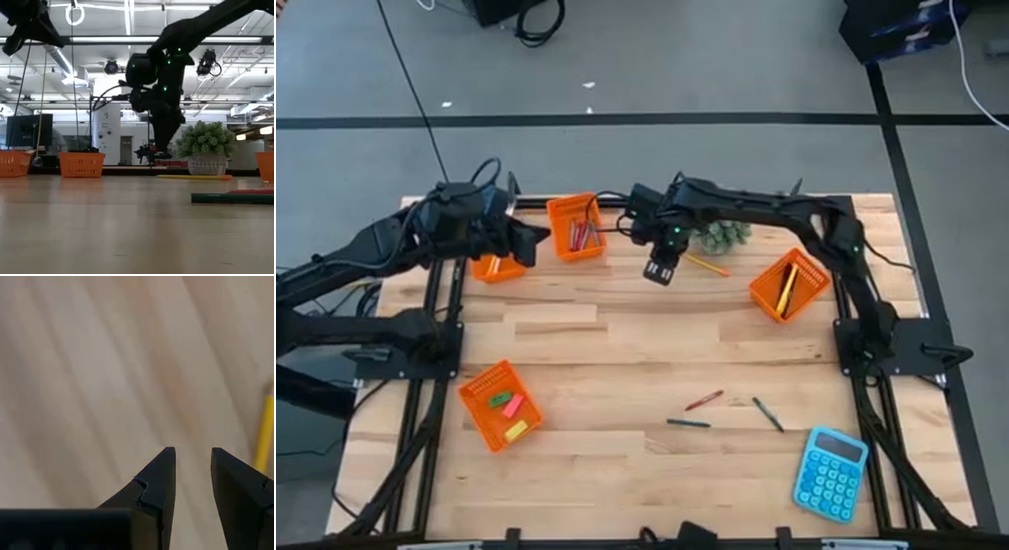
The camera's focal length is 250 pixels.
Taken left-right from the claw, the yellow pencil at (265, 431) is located 5 cm right.
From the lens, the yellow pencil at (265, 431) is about 17 cm away.
